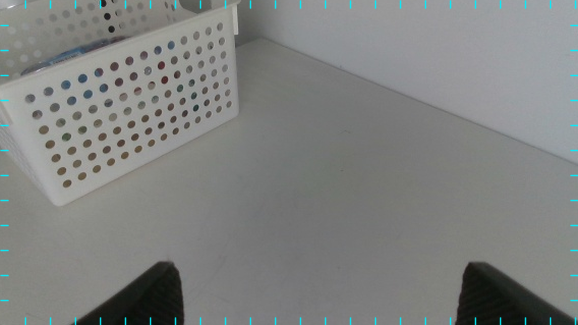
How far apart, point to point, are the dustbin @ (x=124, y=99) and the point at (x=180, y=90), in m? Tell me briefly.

I get 0.066 meters.

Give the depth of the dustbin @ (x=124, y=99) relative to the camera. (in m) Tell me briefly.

About 0.451 meters.

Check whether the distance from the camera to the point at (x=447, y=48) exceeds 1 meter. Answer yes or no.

no

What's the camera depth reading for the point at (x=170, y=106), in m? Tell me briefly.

Maybe 0.498 meters.

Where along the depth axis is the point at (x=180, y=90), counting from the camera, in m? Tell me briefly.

Its depth is about 0.498 meters.

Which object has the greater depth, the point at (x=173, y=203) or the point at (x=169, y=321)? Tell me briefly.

The point at (x=173, y=203).

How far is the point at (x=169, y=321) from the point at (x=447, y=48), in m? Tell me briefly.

I get 0.504 meters.

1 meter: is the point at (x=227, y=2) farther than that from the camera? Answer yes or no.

no

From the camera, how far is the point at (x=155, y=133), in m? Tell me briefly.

Somewhere near 0.498 meters.

